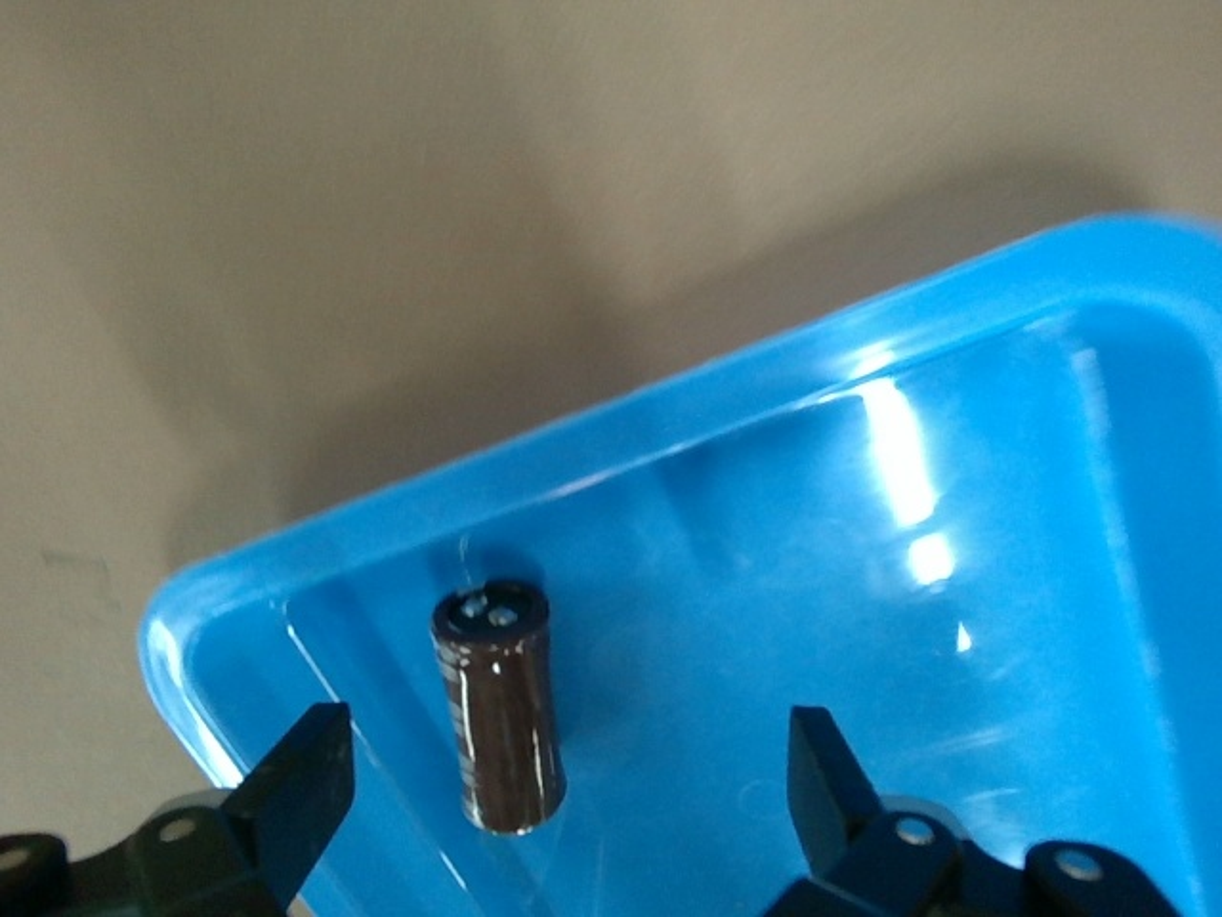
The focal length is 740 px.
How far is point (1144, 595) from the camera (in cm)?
17.9
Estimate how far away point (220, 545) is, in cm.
20.6
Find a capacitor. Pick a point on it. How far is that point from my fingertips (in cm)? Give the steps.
Where the fingertips would meet: pixel (570, 746), depth: about 16.4 cm
Capacitor: pixel (501, 709), depth: about 18.2 cm
Ahead = object depth - fingertip depth = 18.2 - 16.4 = 1.8 cm
Right of the fingertips: about -1.8 cm
Down from the fingertips: about -0.2 cm
Total distance = sqrt(ahead^2 + right^2 + down^2) = sqrt(1.8^2 + (-1.8)^2 + (-0.2)^2) = 2.6 cm
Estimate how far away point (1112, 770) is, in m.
0.20
